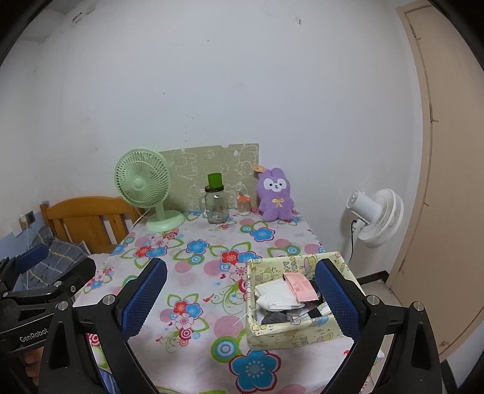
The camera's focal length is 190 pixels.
Operator: To reach the yellow basket near column 278, row 335, which is stationary, would the purple plush bunny move closer to the camera or farther from the camera?
Robot: closer
Operator: What vertical direction in the picture is the purple plush bunny from the yellow basket near column 278, row 335, up or down?
Robot: up
Operator: is the purple plush bunny more than 20 cm across
Robot: no
